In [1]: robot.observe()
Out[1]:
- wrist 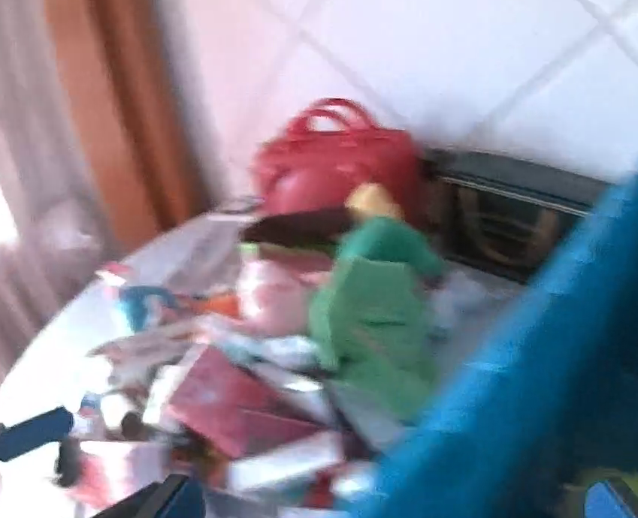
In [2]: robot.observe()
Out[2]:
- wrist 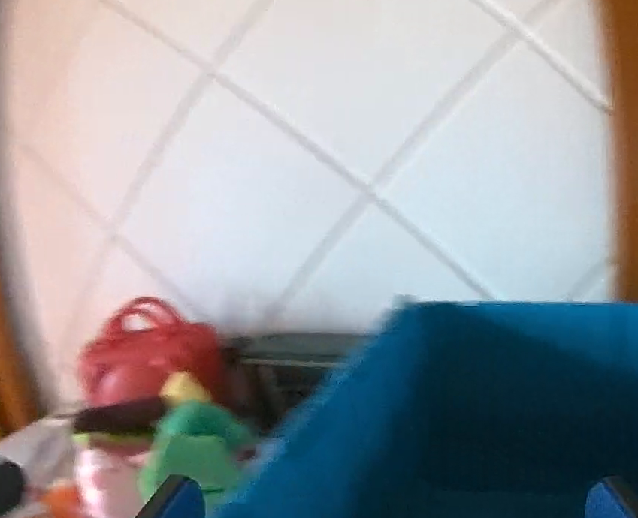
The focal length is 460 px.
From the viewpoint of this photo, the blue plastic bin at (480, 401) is 55.8 centimetres away.
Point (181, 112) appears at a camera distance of 89.9 centimetres.
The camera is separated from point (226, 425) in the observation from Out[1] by 49.6 centimetres.
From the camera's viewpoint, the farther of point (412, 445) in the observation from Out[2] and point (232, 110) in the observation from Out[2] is point (232, 110) in the observation from Out[2].
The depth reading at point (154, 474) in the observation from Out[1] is 47.6 centimetres.
